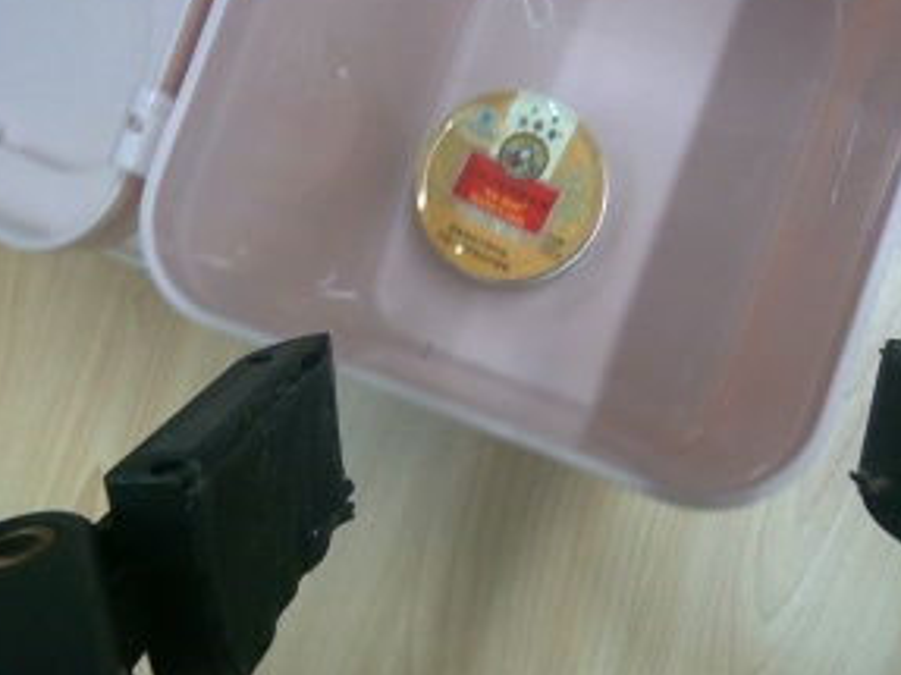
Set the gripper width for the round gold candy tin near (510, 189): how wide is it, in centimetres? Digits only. 7
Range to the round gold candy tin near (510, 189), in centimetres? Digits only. 26
